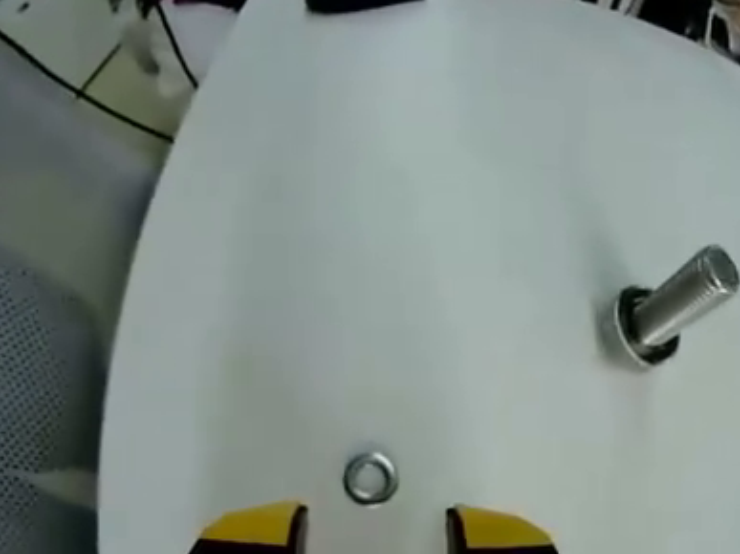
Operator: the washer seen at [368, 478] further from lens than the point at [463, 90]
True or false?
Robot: false
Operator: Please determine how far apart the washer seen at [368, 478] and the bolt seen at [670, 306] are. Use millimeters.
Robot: 121mm
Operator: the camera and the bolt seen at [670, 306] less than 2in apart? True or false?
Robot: false
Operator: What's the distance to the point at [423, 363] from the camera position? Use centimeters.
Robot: 14.5cm
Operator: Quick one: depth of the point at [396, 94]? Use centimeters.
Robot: 22.2cm
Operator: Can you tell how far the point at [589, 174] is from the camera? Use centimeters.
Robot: 19.3cm
